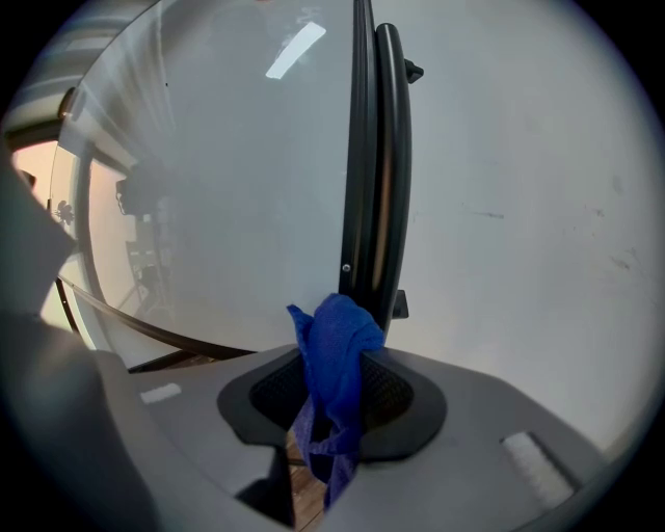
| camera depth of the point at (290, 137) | 8.3cm |
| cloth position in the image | (334, 353) |
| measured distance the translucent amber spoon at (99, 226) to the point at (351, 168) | Not in this picture |
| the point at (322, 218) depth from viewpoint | 9.8cm |
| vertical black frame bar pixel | (373, 156) |
